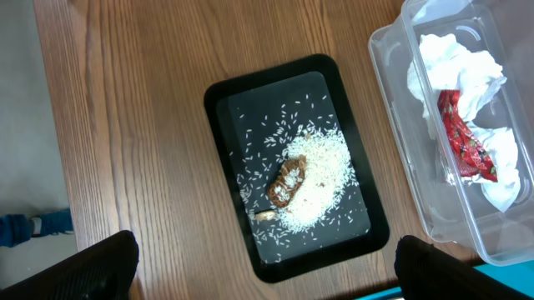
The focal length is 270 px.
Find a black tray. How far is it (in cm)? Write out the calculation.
Pixel: (245, 98)
Opposite edges: (266, 70), (326, 265)
Span in the image = sqrt((326 - 266)^2 + (265 - 70)^2) = 204 px
Physical span: about 28.7 cm
Depth = focal length * physical span / span in the image = 270 * 28.7 / 204 = 38.0 cm
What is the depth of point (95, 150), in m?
0.390
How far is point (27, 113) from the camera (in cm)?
120.9
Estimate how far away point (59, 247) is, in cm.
116.8
